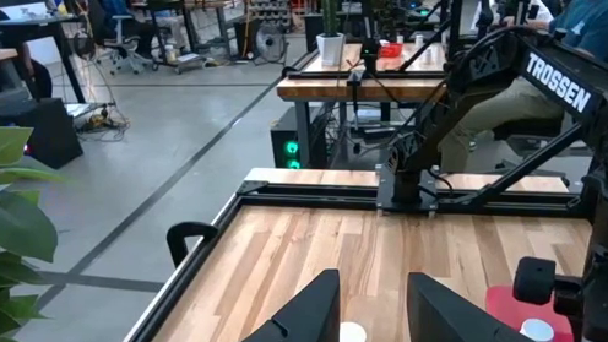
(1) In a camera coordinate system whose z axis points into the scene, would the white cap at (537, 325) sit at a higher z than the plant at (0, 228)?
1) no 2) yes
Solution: 2) yes
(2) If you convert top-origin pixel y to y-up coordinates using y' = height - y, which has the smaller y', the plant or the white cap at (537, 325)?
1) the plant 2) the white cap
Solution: 2) the white cap
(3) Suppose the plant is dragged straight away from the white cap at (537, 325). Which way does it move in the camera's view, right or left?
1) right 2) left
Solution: 2) left
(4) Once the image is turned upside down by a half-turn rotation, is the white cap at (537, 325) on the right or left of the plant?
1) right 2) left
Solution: 2) left
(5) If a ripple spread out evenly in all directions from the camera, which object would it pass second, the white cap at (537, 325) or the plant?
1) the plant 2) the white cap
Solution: 2) the white cap
